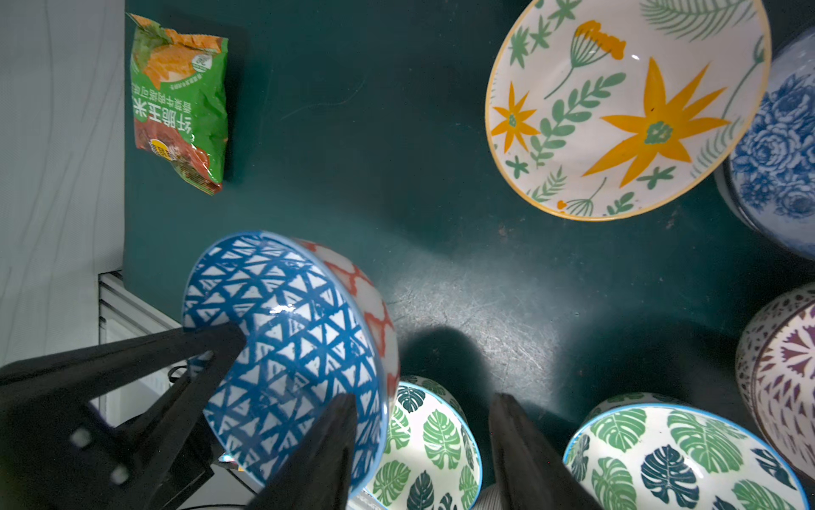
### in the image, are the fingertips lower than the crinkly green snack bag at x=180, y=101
yes

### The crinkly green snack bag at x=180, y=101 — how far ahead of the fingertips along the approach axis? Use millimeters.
254mm

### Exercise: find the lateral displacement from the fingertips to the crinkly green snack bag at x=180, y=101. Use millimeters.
234mm left

